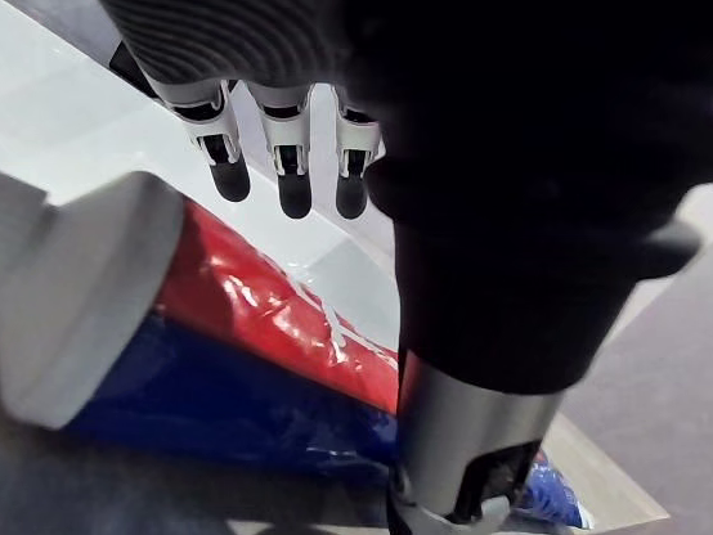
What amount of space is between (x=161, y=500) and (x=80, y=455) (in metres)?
0.02

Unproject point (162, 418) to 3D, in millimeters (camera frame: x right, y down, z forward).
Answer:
(-36, 28, 72)

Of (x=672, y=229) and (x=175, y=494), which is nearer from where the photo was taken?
(x=672, y=229)

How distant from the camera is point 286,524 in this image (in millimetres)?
90

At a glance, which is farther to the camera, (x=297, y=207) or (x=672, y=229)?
(x=297, y=207)

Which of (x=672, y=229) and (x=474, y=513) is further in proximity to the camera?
(x=474, y=513)

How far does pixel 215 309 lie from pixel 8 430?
0.04m

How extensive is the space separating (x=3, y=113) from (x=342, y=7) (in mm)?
318

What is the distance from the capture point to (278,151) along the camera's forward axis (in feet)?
0.60

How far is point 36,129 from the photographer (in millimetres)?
273

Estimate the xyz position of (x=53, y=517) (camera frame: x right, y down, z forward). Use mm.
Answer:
(-49, 41, 64)

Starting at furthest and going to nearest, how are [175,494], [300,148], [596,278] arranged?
[300,148]
[175,494]
[596,278]

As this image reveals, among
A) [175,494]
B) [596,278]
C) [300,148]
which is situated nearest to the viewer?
[596,278]

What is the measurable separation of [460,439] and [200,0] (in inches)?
3.40

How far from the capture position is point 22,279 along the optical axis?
7.1cm

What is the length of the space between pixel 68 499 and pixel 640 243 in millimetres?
98

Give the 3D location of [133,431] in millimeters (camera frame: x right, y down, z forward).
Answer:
(-40, 30, 72)

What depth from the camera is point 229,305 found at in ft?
0.25

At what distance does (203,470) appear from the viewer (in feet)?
0.27

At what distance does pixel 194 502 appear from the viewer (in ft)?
0.26

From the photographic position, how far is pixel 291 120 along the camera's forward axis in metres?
0.16

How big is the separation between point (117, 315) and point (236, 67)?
0.05m

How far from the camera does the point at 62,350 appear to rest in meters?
0.07
